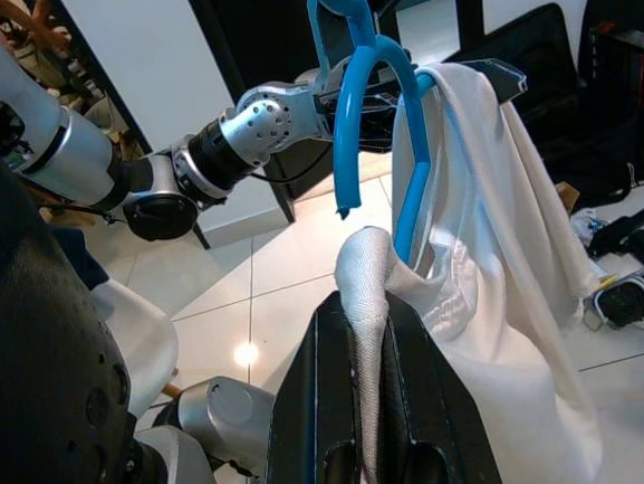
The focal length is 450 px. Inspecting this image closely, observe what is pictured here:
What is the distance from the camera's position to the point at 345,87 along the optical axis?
118mm

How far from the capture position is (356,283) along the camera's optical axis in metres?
0.087

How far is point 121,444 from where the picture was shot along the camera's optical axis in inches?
12.03

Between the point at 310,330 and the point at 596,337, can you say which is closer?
the point at 310,330

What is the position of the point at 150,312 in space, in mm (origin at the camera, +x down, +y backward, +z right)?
(149, -956, -365)

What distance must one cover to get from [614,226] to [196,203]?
3.547 feet

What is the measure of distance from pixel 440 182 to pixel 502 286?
1.82 inches

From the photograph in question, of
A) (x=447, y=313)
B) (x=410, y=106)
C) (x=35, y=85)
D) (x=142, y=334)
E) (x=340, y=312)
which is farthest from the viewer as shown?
(x=142, y=334)

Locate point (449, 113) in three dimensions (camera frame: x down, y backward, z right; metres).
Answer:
(-0.049, -0.173, 0.048)

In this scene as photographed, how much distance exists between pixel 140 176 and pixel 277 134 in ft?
0.425

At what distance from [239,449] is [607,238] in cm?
105.1

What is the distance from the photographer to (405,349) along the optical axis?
0.076 metres

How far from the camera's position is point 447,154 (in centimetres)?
17.6

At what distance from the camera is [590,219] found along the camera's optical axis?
1189 millimetres

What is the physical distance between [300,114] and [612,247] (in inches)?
41.08

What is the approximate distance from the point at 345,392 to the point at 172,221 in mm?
388

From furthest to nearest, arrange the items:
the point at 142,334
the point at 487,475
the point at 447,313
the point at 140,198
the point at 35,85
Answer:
1. the point at 142,334
2. the point at 140,198
3. the point at 35,85
4. the point at 447,313
5. the point at 487,475

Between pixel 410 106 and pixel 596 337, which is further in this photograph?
pixel 596 337

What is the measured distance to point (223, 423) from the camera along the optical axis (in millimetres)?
439

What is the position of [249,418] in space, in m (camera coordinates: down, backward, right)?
(0.181, -0.461, -0.075)

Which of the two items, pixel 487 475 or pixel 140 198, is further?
pixel 140 198

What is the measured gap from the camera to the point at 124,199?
399 mm

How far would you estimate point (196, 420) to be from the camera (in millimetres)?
436
